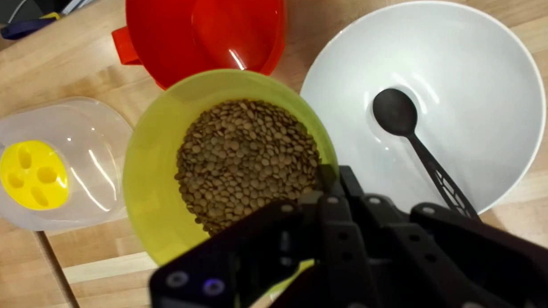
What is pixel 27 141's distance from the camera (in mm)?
389

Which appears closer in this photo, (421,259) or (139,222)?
(421,259)

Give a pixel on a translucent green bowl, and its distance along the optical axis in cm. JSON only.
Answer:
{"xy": [148, 181], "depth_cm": 19.7}

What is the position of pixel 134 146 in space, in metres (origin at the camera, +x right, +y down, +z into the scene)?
(-0.079, -0.004, 0.187)

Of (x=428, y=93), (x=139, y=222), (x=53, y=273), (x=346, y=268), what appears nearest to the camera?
(x=346, y=268)

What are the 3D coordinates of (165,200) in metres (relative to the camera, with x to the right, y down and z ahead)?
(-0.067, 0.029, 0.204)

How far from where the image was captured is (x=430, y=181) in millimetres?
295

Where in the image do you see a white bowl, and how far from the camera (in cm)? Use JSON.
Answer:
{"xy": [479, 74], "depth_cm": 26.6}

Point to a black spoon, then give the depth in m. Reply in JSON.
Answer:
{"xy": [395, 112], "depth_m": 0.299}

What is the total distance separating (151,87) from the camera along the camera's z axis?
381 mm

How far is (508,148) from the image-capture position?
0.830 ft

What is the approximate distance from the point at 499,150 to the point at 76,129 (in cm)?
44.6

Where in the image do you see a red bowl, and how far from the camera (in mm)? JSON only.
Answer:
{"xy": [170, 34], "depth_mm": 320}

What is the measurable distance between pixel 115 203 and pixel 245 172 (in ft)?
0.944

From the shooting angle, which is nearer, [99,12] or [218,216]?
[218,216]

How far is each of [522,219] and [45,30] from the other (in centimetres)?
56.5

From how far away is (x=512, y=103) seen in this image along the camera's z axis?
0.248 m

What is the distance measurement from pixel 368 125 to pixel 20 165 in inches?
15.86

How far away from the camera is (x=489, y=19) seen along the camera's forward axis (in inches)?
8.65

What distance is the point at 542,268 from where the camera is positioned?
9.2cm

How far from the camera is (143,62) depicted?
0.286m
